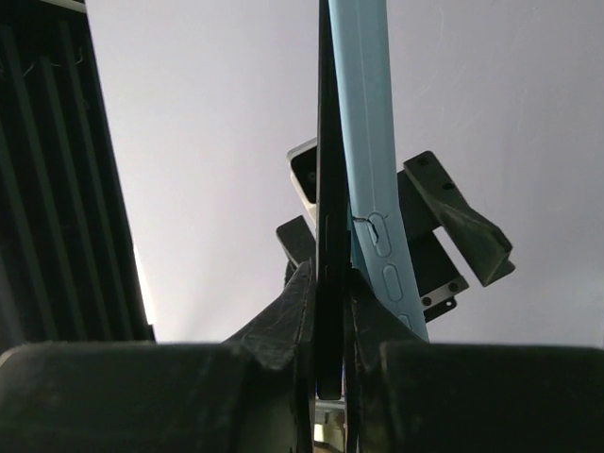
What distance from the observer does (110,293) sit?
7.903 ft

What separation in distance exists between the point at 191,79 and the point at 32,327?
5.818 feet

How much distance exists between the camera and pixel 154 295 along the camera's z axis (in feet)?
3.058

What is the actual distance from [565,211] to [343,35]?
0.695 meters

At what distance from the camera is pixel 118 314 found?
8.043 ft

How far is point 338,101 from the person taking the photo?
98 millimetres

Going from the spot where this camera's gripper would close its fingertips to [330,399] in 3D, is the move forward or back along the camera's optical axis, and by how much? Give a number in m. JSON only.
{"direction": "back", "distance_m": 0.044}

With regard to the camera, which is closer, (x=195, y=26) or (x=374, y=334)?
(x=374, y=334)

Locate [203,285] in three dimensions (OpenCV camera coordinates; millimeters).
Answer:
(-206, 125, 887)

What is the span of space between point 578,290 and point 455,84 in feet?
1.365

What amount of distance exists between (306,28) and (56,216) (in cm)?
185.8

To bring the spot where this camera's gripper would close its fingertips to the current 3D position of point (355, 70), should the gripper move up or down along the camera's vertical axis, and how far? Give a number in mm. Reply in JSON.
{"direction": "up", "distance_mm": 53}

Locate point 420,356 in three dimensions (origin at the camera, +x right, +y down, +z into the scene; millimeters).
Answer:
(10, 11, 33)

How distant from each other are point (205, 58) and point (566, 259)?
28.32 inches

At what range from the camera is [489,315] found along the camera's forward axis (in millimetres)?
726

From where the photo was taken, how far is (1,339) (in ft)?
6.128

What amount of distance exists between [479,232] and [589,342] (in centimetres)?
68.4

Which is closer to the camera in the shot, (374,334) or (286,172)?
(374,334)

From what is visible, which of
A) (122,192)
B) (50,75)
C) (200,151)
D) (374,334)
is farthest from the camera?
(50,75)

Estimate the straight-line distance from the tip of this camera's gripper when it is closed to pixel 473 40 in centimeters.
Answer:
60.4

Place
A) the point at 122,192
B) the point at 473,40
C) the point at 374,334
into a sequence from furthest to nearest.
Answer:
the point at 122,192, the point at 473,40, the point at 374,334

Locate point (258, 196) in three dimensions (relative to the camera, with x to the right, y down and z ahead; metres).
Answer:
(-0.081, -0.056, 0.788)

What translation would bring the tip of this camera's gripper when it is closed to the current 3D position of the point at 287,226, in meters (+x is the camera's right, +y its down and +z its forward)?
(-0.020, -0.018, 0.132)

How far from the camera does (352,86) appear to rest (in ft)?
0.307

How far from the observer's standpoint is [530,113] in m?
0.610

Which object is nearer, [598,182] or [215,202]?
[598,182]

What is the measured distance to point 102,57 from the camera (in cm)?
78.7
